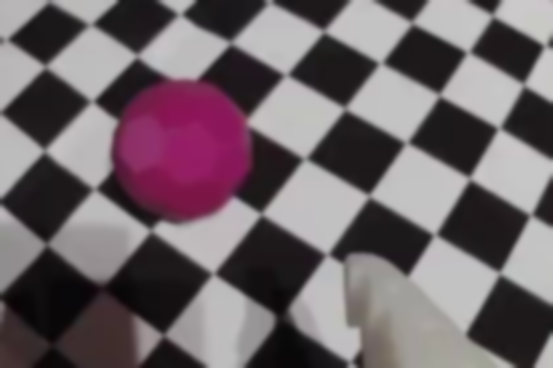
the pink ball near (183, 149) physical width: 3.4 cm
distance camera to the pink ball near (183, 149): 16.1 cm
